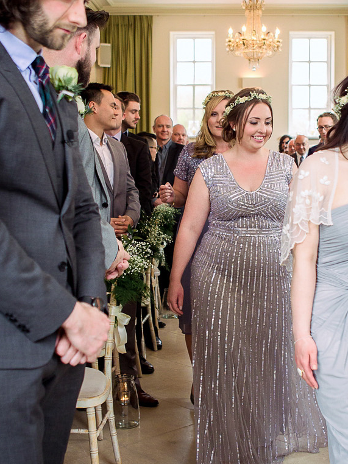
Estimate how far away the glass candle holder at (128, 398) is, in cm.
405.5
